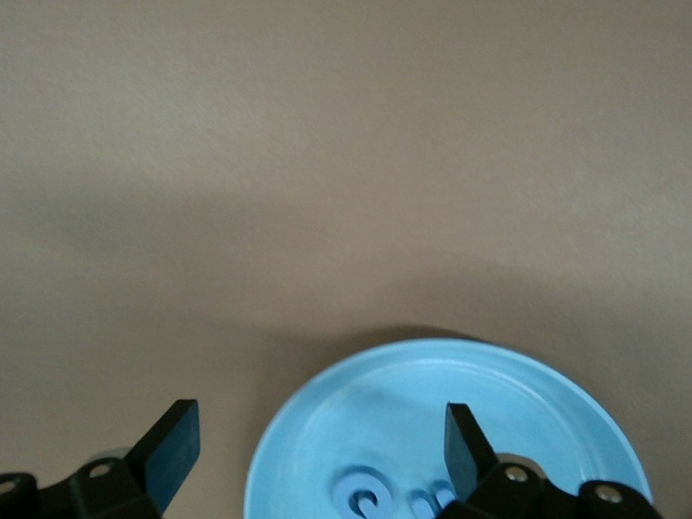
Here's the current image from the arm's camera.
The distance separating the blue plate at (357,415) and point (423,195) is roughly 0.12 m.
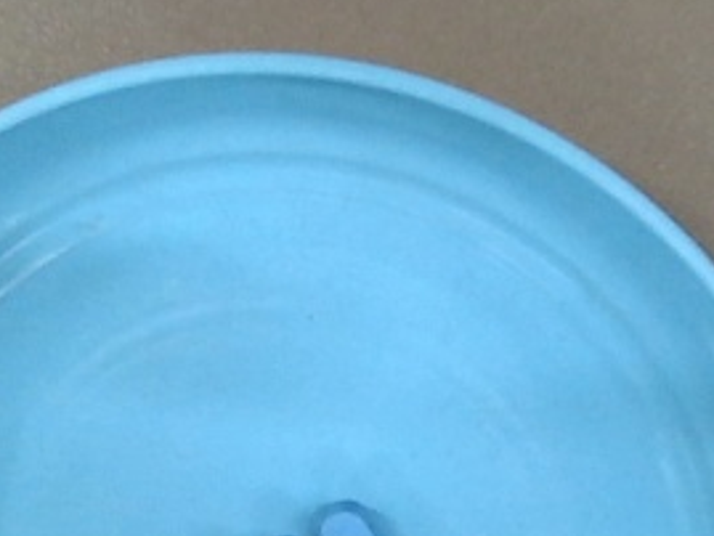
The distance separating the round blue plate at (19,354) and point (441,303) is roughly 0.08 m.
